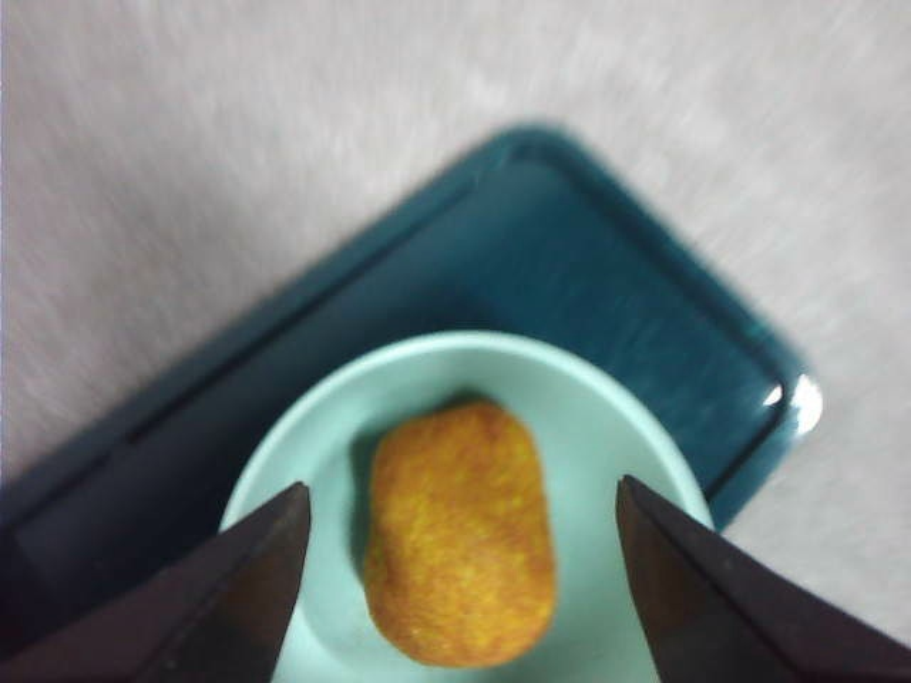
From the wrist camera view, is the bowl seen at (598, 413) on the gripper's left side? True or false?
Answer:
false
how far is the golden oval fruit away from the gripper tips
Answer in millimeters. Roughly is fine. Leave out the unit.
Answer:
49
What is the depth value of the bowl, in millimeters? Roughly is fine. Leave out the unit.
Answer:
185
